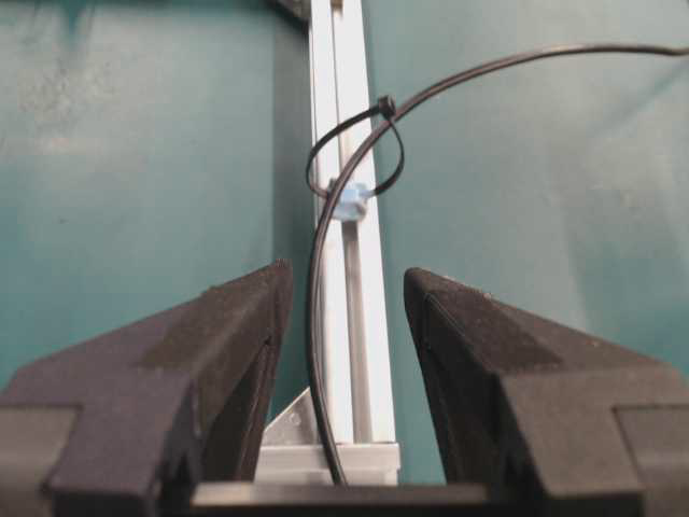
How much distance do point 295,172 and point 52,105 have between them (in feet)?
0.462

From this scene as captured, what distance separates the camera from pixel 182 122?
38.4cm

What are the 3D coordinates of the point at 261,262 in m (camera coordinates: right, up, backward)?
(-0.036, -0.004, -0.349)

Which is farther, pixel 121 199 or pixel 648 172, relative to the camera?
pixel 648 172

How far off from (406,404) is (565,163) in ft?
0.590

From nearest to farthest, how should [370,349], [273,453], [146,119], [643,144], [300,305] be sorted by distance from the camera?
[273,453] → [370,349] → [300,305] → [146,119] → [643,144]

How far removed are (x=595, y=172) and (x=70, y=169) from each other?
0.295m

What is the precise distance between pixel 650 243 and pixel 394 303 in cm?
15.3

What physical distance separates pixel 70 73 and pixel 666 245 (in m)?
0.351

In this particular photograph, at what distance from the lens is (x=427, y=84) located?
419 millimetres

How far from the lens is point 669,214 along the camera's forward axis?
1.284 feet

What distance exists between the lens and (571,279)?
14.34 inches

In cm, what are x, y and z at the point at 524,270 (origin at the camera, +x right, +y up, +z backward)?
(10.2, -0.9, -36.4)

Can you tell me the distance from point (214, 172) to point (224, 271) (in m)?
0.060

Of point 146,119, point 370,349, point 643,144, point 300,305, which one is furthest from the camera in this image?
point 643,144

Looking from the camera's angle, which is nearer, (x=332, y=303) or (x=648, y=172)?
(x=332, y=303)

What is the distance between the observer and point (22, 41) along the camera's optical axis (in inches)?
15.70

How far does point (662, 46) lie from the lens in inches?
17.28

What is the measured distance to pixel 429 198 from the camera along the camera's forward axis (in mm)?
381

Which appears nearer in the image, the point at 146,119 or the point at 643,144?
the point at 146,119

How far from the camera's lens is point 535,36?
1.474 feet

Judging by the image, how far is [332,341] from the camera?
30.7 cm

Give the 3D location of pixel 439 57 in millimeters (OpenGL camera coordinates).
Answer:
(67, 123, -430)
